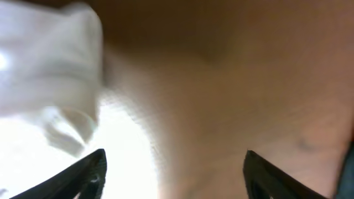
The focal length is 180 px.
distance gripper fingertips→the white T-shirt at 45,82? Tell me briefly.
Right now, the white T-shirt at 45,82 is 101mm from the gripper tips.
